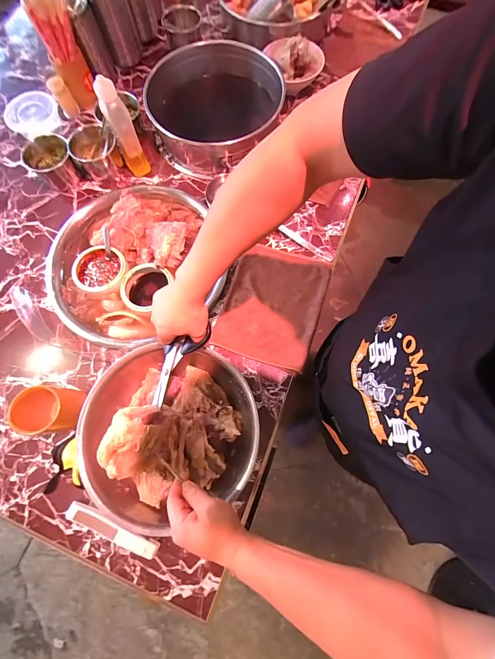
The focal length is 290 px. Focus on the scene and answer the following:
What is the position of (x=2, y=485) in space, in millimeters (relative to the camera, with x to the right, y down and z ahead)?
(-497, 316, 583)

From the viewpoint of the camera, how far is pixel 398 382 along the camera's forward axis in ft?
0.901

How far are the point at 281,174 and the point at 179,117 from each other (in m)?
0.869

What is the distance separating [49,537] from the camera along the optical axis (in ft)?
1.839

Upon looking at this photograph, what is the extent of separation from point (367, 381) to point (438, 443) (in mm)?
90

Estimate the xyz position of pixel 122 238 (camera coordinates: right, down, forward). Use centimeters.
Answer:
(-30.2, -22.0, 69.9)

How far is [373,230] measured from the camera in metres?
1.742

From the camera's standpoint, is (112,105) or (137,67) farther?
(137,67)

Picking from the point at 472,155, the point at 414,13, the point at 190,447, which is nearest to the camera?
the point at 472,155

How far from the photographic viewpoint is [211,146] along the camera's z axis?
68.7 cm

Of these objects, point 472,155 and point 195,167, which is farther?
point 195,167

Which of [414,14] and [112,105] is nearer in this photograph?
[112,105]

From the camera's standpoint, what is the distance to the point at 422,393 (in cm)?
24.9

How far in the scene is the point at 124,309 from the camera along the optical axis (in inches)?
26.88

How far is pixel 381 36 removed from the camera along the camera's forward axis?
94.6cm

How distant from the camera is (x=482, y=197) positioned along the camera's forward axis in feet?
0.667

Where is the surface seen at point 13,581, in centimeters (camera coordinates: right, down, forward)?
(-100.0, 107.5, 123.0)

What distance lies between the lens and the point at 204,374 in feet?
1.943

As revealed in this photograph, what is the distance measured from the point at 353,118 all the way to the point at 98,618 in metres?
1.829

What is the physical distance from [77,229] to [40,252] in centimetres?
10.7

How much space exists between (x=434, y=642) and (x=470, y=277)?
1.086 feet

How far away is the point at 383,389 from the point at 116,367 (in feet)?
1.482

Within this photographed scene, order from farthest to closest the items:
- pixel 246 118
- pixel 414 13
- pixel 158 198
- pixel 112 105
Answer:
pixel 414 13
pixel 246 118
pixel 158 198
pixel 112 105
